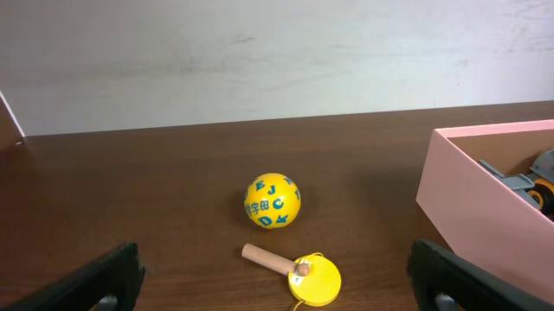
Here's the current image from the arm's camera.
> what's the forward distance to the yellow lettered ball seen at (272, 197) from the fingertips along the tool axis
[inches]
7.1 inches
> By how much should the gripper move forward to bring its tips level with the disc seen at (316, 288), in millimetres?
106 millimetres
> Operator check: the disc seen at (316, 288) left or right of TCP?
right
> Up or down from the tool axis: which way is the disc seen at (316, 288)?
down
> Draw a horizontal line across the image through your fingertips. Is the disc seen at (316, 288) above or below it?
below
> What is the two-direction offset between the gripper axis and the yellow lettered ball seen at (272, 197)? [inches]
left by 0.2 inches, down by 4.0 inches
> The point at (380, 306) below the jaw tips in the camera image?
yes
